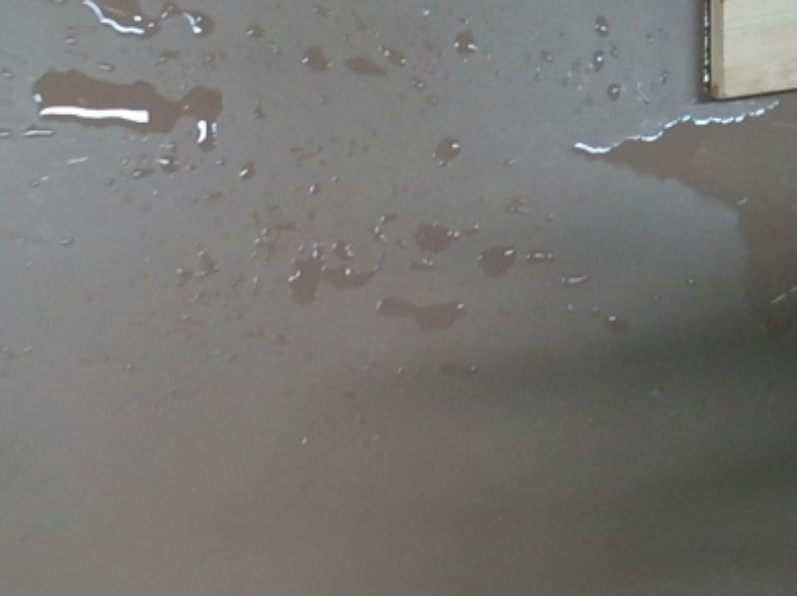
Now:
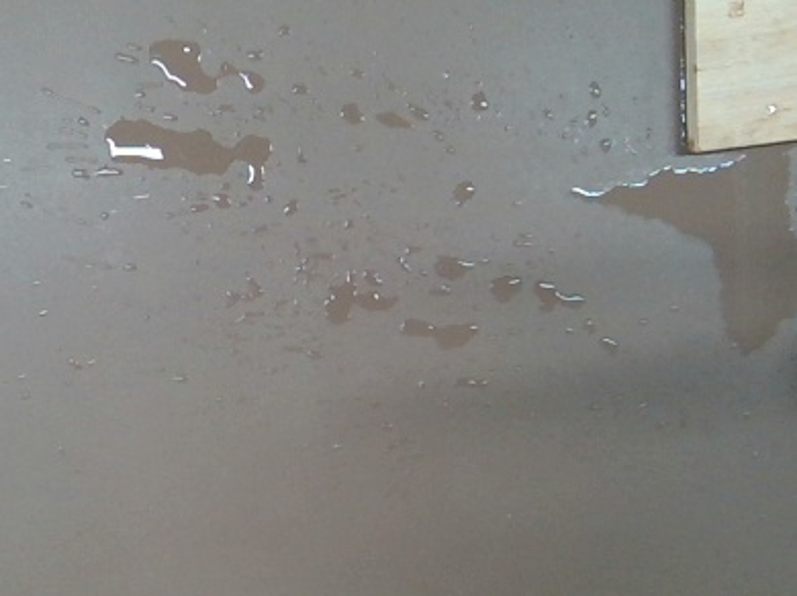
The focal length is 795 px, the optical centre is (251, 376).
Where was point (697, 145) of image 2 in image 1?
[723, 91]
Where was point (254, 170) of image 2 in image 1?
[205, 127]
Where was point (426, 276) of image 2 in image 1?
[405, 248]
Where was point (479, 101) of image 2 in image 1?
[465, 42]
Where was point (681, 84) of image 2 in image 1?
[705, 18]
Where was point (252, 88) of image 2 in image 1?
[200, 31]
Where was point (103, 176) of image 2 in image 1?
[31, 137]
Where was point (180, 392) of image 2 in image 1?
[128, 383]
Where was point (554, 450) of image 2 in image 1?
[553, 444]
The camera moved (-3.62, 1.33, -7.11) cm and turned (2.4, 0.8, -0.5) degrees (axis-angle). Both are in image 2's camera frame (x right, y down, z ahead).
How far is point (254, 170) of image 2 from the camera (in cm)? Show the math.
Match in image 1: (205, 127)
Lens distortion: small
Corrected for the turn = (205, 127) rotated by (-2.4, -0.8, 0.5) degrees = (196, 162)
Disparity in x = 196 − 254 = -58 px
Pixels from centre = 196 − 251 = -55 px
Depth = (focal length × move right − pixels from centre × move ahead) ÷ disparity = (795 × (-3.62) − (-55) × (-7.11)) ÷ (-58) = (-2877.9 − 391.05) ÷ (-58) = -3268.95 ÷ (-58) = 56.4 cm
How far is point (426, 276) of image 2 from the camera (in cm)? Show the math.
Match in image 1: (405, 248)
Lens distortion: small
Corrected for the turn = (405, 248) rotated by (-2.4, -0.8, 0.5) degrees = (394, 284)
Disparity in x = 394 − 426 = -32 px
Pixels from centre = 394 − 251 = 143 px
Depth = (focal length × move right − pixels from centre × move ahead) ÷ disparity = (795 × (-3.62) − 143 × (-7.11)) ÷ (-32) = (-2877.9 − (-1016.73)) ÷ (-32) = -1861.17 ÷ (-32) = 58.2 cm
